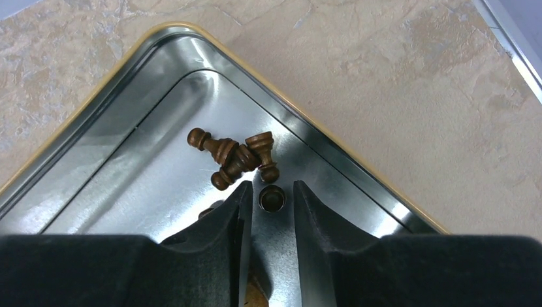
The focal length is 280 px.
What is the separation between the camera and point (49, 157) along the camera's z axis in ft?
0.402

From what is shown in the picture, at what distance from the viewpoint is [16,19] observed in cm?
18.0

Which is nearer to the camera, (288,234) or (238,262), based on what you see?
(238,262)

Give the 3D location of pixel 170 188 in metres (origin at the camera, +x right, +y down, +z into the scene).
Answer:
(-0.059, 0.020, 0.166)

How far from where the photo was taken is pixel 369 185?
161mm

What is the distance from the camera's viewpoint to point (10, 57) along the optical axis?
17.7cm

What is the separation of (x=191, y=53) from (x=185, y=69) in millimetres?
20

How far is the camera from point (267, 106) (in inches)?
6.53

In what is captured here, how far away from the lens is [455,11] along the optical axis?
183mm

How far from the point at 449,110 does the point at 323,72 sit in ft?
0.272

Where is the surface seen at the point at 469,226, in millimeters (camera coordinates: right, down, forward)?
(120, 44, 168)

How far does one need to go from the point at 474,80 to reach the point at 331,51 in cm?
9.4

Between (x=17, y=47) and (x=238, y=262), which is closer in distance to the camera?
(x=238, y=262)

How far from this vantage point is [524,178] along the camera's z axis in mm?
172

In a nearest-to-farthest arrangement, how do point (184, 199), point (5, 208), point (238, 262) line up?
1. point (238, 262)
2. point (5, 208)
3. point (184, 199)

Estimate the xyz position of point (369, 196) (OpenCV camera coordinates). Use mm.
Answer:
(58, 25, 164)

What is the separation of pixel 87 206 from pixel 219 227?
121 millimetres

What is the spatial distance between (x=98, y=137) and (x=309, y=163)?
0.370 ft

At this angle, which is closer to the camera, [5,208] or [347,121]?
[5,208]

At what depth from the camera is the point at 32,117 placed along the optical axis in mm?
173

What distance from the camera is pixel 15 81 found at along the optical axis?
175 millimetres

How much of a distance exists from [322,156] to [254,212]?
0.169ft

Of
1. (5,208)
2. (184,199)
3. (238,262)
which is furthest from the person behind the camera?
(184,199)
